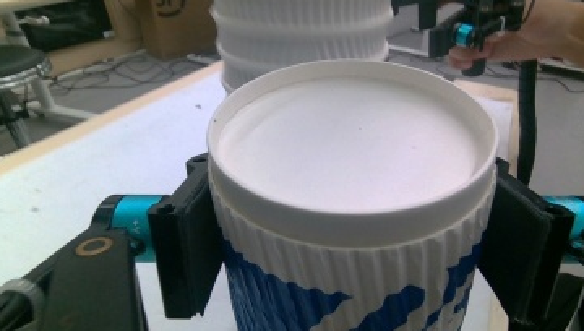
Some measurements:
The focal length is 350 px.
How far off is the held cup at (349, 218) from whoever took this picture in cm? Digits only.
6.2
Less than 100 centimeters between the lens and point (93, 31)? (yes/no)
no
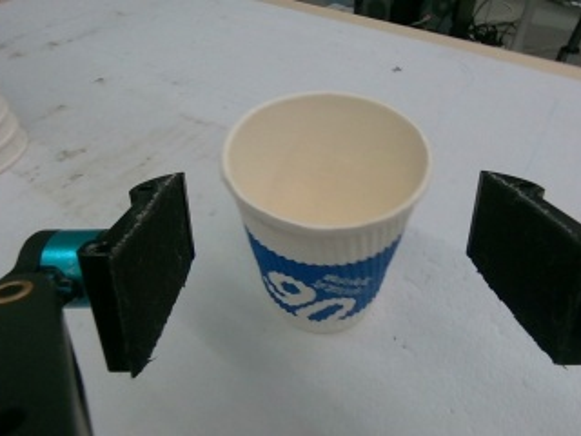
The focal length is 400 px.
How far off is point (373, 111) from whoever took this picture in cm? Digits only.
16.4
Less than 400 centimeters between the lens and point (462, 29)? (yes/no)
yes
